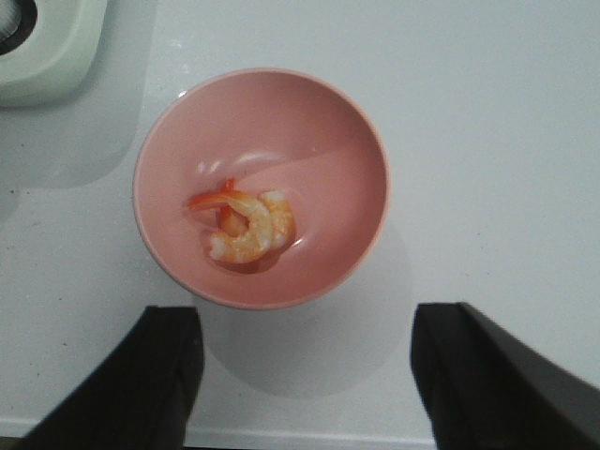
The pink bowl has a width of 0.135 m.
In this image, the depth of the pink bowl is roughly 0.294 m.
